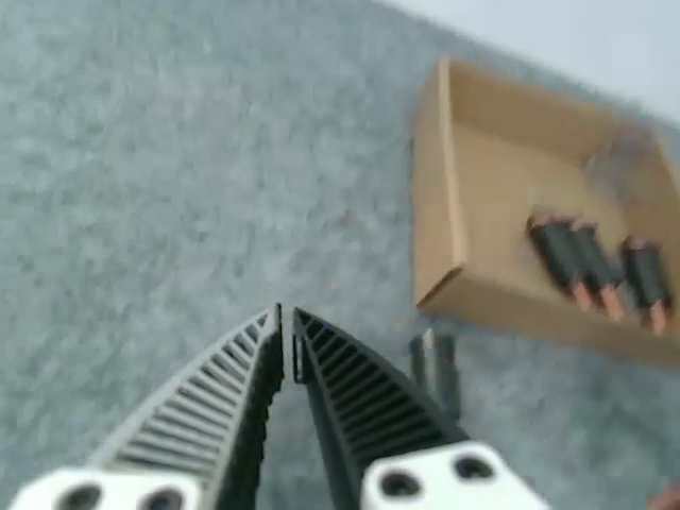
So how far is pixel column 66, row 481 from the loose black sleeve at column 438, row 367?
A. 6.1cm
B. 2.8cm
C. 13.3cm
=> C
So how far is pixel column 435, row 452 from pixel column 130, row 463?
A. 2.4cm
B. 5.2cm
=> B
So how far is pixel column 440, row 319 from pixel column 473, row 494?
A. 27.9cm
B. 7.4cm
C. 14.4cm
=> C
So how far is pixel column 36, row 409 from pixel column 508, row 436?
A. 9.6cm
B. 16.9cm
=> B
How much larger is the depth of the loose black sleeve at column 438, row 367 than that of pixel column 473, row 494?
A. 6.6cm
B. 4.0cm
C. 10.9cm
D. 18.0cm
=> C
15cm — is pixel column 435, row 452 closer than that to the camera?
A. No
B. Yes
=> B
